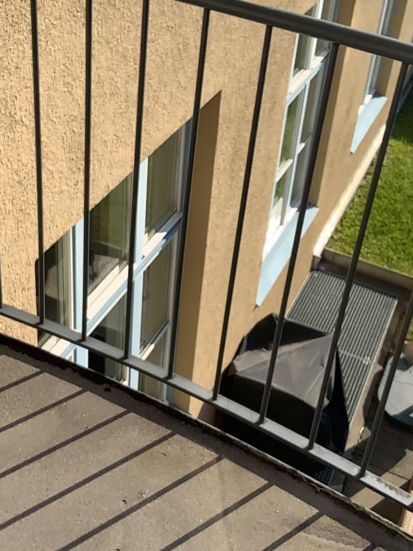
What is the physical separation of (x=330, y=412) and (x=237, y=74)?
2894mm

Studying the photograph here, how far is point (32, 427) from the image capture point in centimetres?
190

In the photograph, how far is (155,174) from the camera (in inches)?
192

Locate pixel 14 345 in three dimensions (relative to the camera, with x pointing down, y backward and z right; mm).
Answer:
(179, -2074, -493)

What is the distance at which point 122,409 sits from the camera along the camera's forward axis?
1963mm

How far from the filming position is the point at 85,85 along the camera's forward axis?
2452 mm

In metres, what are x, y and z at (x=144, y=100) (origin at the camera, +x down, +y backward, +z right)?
(-0.81, -3.65, -0.29)

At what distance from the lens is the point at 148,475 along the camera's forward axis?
1.82 m

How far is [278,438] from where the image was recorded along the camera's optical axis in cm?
189

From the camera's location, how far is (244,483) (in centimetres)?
182

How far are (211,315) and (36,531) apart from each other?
0.58 metres

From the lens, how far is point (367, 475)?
1.81 metres

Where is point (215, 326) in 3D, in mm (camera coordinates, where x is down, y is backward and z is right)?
(115, -1811, 20)

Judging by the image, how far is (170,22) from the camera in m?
3.53
